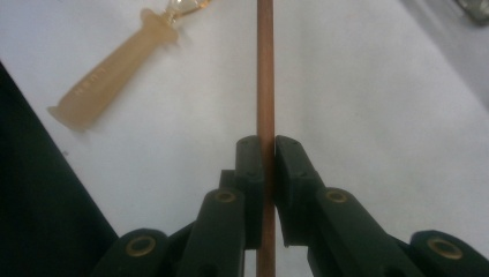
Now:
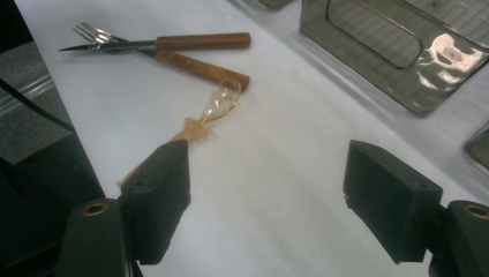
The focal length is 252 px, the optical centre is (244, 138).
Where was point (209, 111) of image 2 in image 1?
[178, 0]
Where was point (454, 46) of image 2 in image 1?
out of view
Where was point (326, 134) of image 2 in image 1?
[346, 46]
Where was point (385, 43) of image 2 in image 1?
out of view
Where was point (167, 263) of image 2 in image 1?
[135, 207]
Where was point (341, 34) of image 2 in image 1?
out of view
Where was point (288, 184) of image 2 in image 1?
[288, 114]
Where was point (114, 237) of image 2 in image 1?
on the gripper
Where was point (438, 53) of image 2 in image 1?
out of view
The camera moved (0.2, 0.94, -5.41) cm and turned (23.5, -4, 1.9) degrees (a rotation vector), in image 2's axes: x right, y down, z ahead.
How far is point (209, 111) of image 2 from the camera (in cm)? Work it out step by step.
Match in image 1: (178, 0)
Lens distortion: small
Corrected for the turn = (178, 0) rotated by (-23.5, 4, -1.9) degrees = (201, 118)
Disparity in x = 201 - 209 = -8 px, too small to triangulate
Estimated depth: about 22.7 cm
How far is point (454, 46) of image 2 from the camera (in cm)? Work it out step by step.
Match in image 1: out of view, so can't triangulate
Estimated depth: about 15.2 cm
